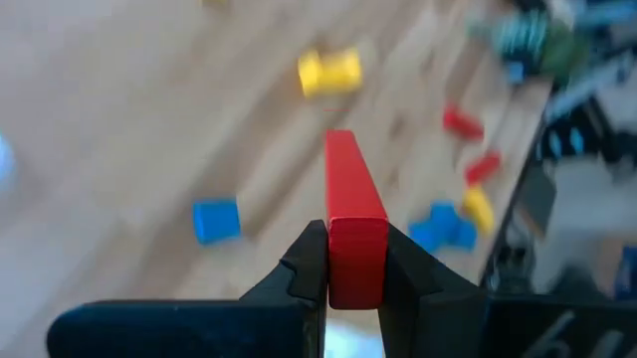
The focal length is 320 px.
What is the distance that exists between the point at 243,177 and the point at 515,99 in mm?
522

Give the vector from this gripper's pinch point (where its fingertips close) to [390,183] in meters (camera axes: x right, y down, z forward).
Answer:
(0.078, -0.017, 0.295)

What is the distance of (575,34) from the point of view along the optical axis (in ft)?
1.594

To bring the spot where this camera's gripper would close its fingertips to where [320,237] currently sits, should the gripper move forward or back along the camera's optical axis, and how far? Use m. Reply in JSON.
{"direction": "back", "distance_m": 0.019}

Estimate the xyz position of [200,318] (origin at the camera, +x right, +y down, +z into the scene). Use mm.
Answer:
(-13, 15, 35)

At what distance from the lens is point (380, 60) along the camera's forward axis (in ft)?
1.353

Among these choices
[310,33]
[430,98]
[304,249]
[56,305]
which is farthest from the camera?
[430,98]

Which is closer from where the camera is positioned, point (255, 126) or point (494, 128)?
point (255, 126)

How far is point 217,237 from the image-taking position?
0.267m

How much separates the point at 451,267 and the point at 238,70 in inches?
14.77

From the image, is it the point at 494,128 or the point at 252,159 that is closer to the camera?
the point at 252,159

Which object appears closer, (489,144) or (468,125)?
(468,125)

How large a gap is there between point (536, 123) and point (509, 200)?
0.609ft

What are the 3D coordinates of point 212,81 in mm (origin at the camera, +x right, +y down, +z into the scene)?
(-101, -94, 299)

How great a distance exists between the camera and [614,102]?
0.758m

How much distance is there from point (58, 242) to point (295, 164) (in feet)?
0.672

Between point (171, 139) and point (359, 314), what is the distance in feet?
0.884

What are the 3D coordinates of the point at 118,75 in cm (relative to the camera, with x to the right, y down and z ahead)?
(-16.4, -8.7, 25.9)

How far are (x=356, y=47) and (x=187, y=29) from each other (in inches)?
7.72

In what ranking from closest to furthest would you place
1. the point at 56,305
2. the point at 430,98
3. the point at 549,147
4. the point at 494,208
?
the point at 56,305, the point at 430,98, the point at 494,208, the point at 549,147

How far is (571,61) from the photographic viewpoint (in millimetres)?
495

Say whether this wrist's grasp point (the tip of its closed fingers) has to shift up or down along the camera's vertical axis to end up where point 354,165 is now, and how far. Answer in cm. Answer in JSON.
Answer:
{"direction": "up", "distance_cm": 2.5}

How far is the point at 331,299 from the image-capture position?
0.277 feet

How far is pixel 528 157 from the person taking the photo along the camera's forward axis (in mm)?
584

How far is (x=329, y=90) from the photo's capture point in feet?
1.205

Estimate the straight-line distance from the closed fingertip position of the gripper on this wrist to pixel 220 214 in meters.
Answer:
0.188

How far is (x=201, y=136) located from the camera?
11.40 inches
